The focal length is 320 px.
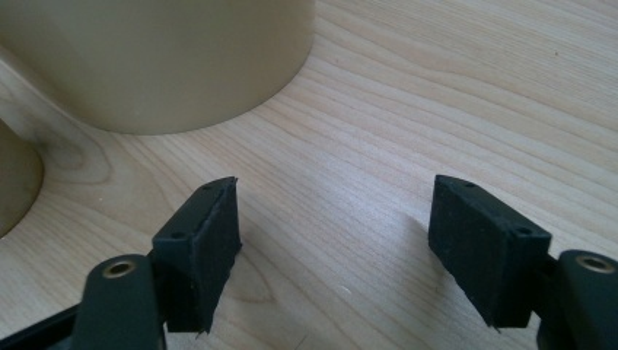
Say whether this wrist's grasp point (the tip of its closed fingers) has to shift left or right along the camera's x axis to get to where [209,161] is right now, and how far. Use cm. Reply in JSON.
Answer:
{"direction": "left", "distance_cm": 4.7}

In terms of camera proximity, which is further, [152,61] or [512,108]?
[512,108]

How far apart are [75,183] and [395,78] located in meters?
0.14

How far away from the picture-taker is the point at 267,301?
9.6 centimetres

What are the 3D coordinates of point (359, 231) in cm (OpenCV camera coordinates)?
(1.7, 1.9, 10.7)

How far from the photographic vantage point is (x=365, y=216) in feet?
0.36

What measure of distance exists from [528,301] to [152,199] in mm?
114

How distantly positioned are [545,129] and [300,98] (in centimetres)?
10.2

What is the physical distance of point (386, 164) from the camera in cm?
12.1

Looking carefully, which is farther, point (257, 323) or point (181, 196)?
point (181, 196)

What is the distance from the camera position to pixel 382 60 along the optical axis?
15.0 centimetres

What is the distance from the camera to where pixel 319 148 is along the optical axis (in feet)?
0.41

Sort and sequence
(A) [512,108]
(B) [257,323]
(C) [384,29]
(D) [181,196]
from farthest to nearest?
(C) [384,29] → (A) [512,108] → (D) [181,196] → (B) [257,323]

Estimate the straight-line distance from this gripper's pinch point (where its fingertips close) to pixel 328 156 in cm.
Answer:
1.7

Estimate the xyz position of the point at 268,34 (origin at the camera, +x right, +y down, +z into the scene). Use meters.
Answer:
(-0.014, -0.051, 0.114)

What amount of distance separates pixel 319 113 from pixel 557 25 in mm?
138

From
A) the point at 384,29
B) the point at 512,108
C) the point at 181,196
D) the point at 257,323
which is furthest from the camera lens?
the point at 384,29

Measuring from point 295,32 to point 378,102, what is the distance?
0.04m

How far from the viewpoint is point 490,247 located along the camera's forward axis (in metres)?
0.07

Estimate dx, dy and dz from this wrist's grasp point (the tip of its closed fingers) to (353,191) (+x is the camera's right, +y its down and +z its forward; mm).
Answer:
(7, 0, 3)

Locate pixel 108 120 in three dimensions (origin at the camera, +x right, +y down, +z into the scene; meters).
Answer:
(-0.076, -0.021, 0.120)

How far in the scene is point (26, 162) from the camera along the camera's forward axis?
112 mm

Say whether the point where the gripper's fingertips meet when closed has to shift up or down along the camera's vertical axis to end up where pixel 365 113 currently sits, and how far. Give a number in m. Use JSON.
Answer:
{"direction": "up", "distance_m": 0.033}

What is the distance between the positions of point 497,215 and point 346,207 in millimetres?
52

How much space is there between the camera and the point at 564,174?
0.390 ft

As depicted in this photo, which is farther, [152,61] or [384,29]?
[384,29]

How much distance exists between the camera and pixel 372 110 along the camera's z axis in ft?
0.44
